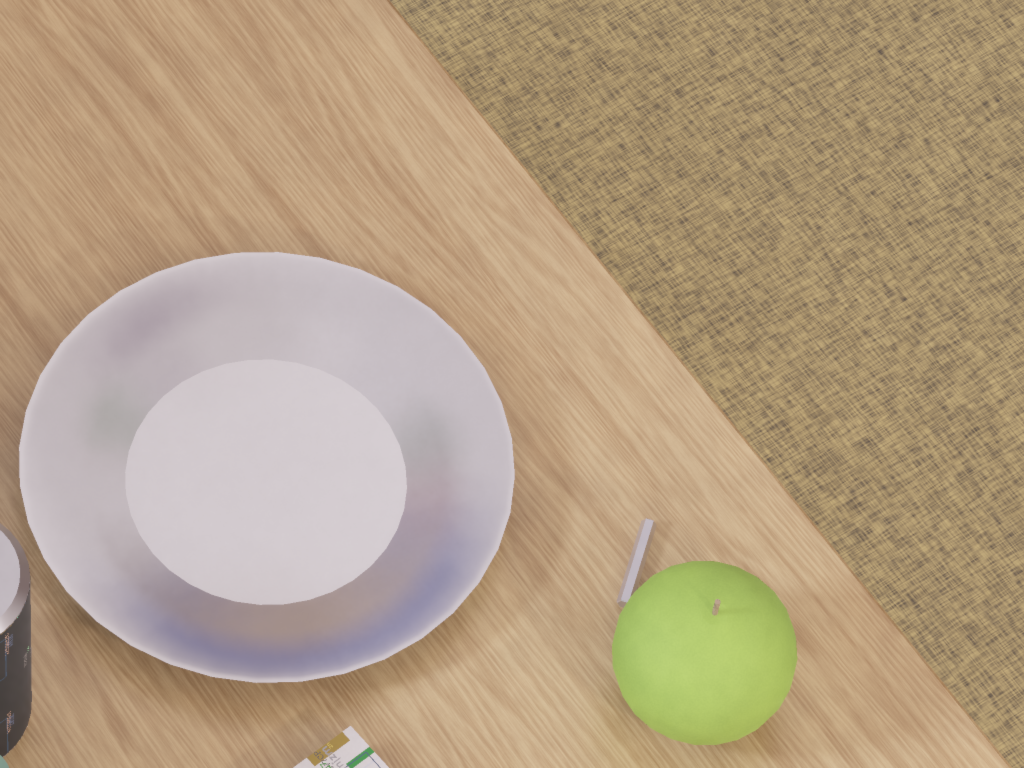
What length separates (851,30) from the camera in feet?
9.788

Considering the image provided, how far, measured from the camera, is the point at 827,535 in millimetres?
2792

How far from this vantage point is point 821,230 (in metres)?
2.903

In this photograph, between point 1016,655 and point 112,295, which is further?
point 1016,655

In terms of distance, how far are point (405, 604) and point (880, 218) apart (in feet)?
3.138

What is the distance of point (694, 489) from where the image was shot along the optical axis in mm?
2076

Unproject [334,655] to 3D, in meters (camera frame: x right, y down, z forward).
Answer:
(-0.076, 0.117, 1.999)

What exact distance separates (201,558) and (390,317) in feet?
0.476

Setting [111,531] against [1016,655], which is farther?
[1016,655]

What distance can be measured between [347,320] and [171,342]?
0.080 metres

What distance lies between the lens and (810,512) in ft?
9.183

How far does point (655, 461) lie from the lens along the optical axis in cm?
208.2

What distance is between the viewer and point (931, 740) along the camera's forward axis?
202.2cm

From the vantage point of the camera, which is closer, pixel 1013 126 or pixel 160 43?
pixel 160 43

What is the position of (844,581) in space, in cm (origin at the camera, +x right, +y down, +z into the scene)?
(14.7, 8.8, 205.9)

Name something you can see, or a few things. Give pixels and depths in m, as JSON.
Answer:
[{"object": "plate", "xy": [266, 467], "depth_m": 2.059}]

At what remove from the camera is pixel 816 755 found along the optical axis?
2014 millimetres

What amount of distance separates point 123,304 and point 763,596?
324 mm
